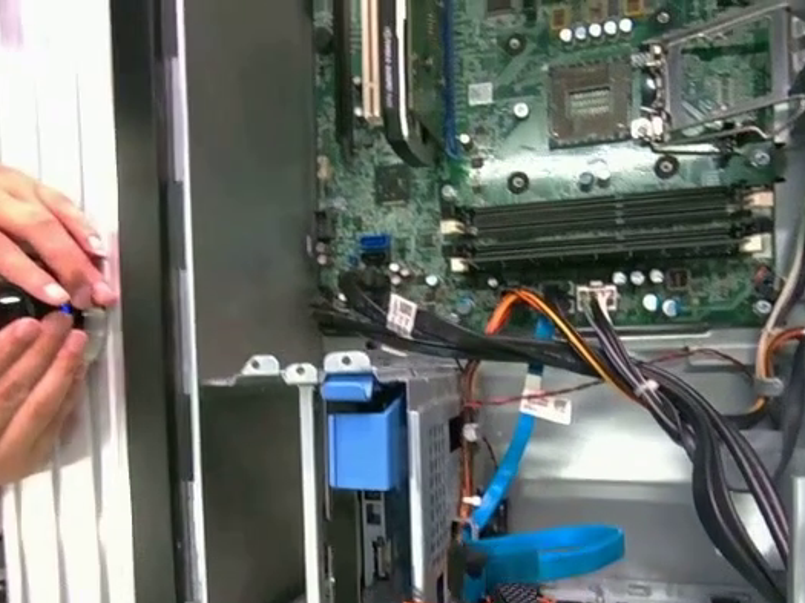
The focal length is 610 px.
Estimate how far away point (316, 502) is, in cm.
22.2
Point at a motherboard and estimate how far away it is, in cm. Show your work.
Pixel: (578, 152)
Edge pixels: (318, 165), (782, 165)
Size in the image = 782 − 318 = 464 px
True size ≈ 24.9 cm
Distance from the camera = focal length × true size / size in the image = 610 × 24.9 / 464 = 32.7 cm
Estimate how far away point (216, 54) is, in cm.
24.6
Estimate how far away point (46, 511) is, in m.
0.465
